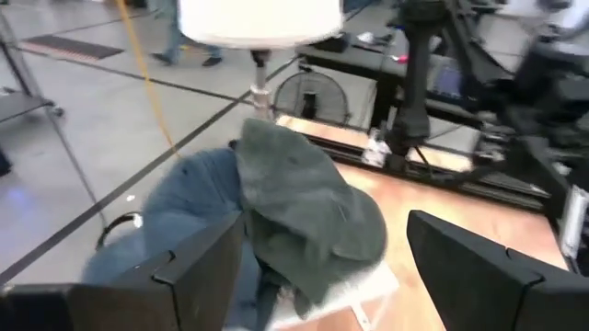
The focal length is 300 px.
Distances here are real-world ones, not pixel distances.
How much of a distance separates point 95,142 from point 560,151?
2559 millimetres

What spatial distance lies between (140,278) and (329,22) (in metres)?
0.466

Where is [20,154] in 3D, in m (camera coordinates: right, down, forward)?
(-1.887, -0.100, 2.014)

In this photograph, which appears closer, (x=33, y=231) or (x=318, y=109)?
(x=33, y=231)

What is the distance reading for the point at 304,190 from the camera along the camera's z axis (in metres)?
0.340

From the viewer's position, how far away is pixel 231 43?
16.35 inches

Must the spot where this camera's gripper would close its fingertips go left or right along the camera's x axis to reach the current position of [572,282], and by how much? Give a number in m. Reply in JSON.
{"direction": "right", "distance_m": 0.044}

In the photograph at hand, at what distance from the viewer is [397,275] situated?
1.762 ft

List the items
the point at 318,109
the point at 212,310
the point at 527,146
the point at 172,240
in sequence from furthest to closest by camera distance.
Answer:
the point at 318,109 → the point at 527,146 → the point at 172,240 → the point at 212,310

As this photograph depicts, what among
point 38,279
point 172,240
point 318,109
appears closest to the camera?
point 172,240

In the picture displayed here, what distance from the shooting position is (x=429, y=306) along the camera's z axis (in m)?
0.493

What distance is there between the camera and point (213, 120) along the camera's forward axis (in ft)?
8.240

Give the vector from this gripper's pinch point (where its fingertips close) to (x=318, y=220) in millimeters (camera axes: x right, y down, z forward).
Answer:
(12, 34, 197)

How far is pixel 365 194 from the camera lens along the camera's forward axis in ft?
1.447

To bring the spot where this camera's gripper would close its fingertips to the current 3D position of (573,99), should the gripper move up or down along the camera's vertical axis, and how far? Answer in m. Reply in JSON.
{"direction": "up", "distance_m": 0.101}

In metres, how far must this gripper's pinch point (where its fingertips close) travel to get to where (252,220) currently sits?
0.228

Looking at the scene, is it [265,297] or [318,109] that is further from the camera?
[318,109]

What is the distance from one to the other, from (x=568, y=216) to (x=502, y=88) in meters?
0.380

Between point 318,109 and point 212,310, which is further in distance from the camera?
point 318,109

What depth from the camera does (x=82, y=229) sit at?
5.131 ft

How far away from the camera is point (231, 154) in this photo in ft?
1.256

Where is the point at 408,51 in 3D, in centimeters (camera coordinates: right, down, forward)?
(24.3, -25.5, 64.7)

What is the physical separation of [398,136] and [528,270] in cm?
69.8

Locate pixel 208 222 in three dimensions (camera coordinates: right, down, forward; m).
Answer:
(-0.090, 0.055, 0.302)

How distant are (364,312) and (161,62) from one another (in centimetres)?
377.2

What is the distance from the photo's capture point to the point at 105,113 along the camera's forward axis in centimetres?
248.7

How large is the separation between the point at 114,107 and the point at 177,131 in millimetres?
740
